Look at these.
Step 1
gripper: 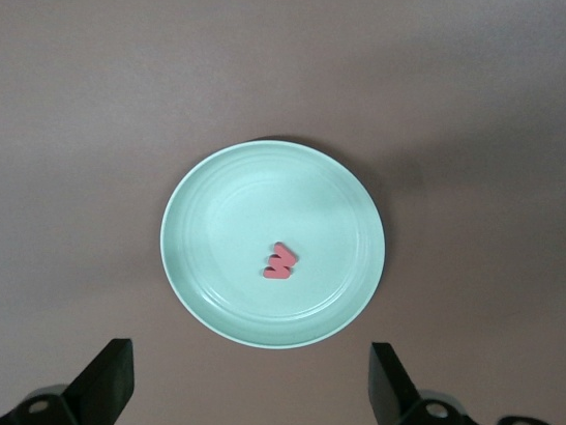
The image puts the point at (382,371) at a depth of 130 millimetres.
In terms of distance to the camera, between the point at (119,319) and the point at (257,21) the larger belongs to the point at (119,319).
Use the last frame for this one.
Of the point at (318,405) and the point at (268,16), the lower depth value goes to the point at (268,16).
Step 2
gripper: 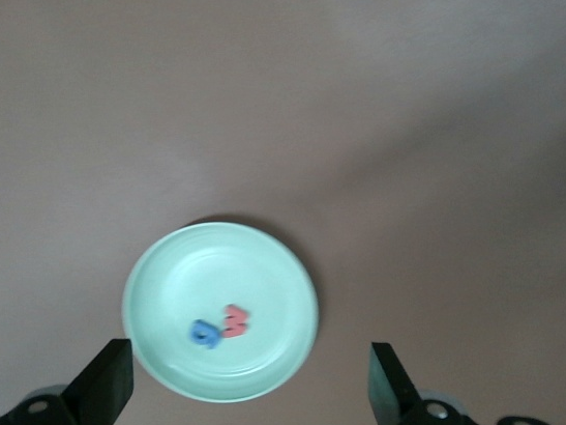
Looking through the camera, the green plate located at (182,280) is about 430 millimetres away.
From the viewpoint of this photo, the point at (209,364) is 445 millimetres away.
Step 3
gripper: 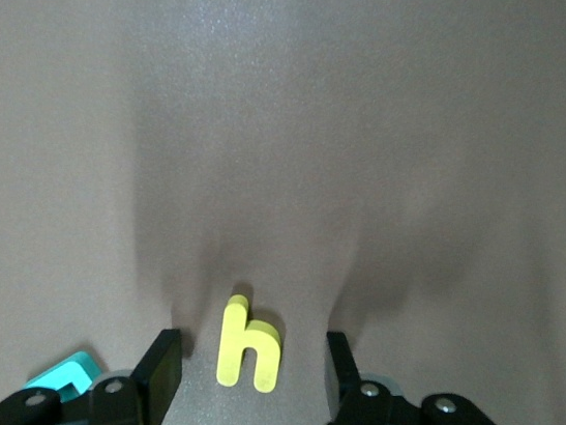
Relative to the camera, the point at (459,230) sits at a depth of 147 millimetres.
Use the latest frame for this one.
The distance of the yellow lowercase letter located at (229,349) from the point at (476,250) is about 99 millimetres.
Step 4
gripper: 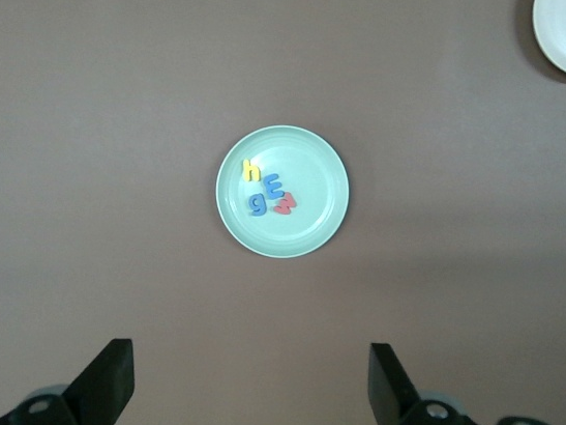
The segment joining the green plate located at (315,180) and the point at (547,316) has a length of 439 millimetres.
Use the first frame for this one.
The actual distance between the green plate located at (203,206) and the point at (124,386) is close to 232 millimetres.
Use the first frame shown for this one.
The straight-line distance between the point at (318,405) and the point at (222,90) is 340 millimetres.
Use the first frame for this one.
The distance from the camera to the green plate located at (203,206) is 365 millimetres.
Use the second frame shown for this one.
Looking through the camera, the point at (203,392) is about 438 millimetres away.
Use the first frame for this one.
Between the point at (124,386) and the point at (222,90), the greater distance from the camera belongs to the point at (222,90).
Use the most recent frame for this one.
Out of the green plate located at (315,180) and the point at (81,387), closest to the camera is the point at (81,387).
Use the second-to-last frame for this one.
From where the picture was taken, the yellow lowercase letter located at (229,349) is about 150 millimetres away.
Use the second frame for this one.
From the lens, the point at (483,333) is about 447 millimetres away.
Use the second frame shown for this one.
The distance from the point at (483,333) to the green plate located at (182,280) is 337 millimetres.
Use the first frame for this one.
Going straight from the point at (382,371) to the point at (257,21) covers 288 millimetres.
